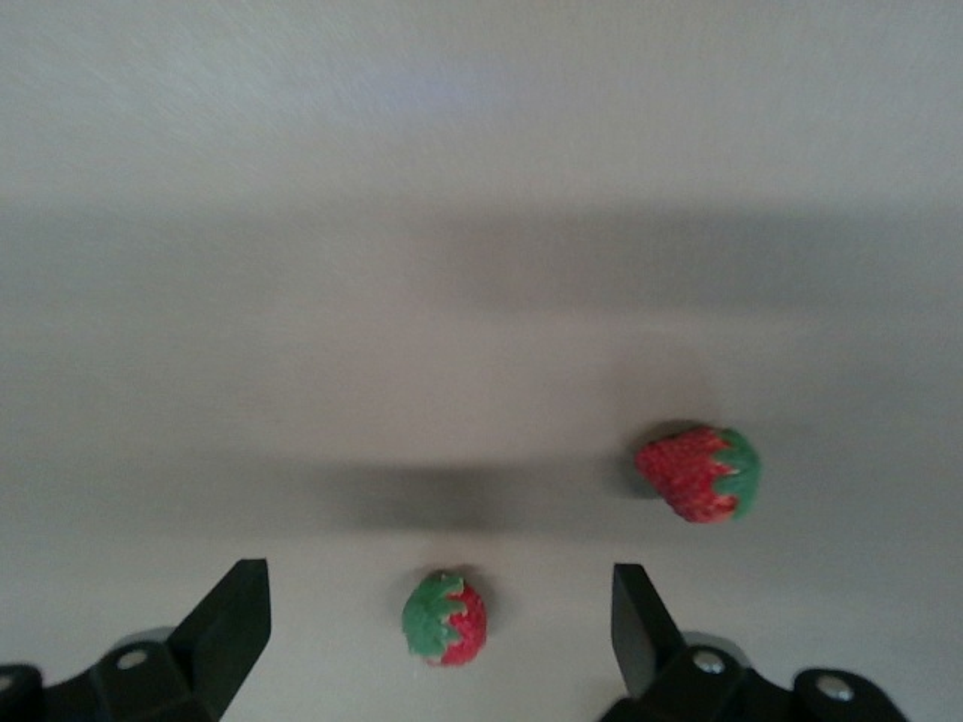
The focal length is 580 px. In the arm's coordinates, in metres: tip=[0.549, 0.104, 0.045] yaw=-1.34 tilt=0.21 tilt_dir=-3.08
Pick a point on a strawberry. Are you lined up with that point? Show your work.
Strawberry: at (703, 470)
Spot straight below the gripper: (458, 487)
Offset right in the image ≈ 0.078 m
Offset up in the image ≈ 0.021 m
Image right, in the arm's axes = (cos(yaw), sin(yaw)) = (cos(-1.34), sin(-1.34)) = (0.229, -0.973)
Image up, in the arm's axes = (-sin(yaw), cos(yaw)) = (0.973, 0.229)
Move = offset right × image right + offset up × image up = 0.078 × (0.229, -0.973) + 0.021 × (0.973, 0.229) = (0.038, -0.071) m
New position = tip + move = (0.549, 0.104) + (0.038, -0.071) = (0.587, 0.033) m
Distance to move = √(0.038² + (-0.071)²) = 0.081 m
Lined up (within 0.02 m)? 0.081 ≥ 0.02, so no
